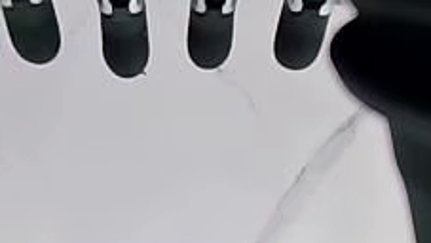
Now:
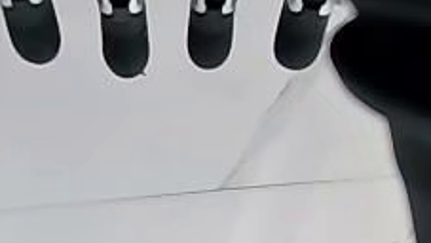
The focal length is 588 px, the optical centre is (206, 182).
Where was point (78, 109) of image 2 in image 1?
[105, 189]
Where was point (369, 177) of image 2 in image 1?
out of view
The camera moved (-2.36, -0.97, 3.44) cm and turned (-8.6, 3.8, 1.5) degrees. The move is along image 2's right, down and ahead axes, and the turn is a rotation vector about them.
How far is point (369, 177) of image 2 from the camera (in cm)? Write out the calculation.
In image 1: out of view, so can't triangulate
Depth: about 84.4 cm
